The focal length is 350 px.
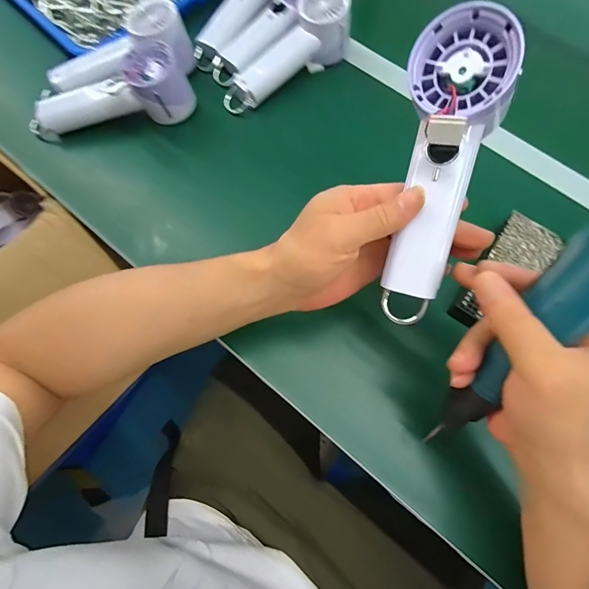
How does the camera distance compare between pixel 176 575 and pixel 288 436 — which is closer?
pixel 176 575

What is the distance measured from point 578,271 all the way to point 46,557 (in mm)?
384

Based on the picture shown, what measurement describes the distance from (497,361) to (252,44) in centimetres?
48.3

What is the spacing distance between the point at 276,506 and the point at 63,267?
0.39m

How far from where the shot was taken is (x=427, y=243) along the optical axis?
9.40 inches

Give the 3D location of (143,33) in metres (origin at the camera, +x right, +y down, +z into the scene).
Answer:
(-0.173, -0.299, 0.415)

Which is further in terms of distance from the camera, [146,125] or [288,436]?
[288,436]

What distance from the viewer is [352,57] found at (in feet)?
1.60

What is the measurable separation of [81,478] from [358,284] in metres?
1.05

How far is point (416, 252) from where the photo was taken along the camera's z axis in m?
0.24

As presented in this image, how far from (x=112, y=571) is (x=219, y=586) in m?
0.10

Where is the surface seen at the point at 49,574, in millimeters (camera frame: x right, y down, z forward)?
(-162, 186, 238)

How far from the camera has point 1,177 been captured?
3.921 ft

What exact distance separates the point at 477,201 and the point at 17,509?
1.722 feet

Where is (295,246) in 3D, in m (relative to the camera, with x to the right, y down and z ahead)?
(0.001, -0.034, 0.251)

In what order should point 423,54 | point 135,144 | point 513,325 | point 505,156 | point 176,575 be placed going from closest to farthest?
point 513,325 < point 423,54 < point 176,575 < point 505,156 < point 135,144

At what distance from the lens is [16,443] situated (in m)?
0.26

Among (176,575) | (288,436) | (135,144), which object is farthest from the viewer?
(288,436)

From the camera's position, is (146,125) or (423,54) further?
(146,125)

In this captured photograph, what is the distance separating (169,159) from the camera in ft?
1.51

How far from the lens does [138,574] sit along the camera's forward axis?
29.1 cm

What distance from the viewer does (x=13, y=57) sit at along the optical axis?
0.74 m

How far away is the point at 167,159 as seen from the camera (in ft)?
1.50
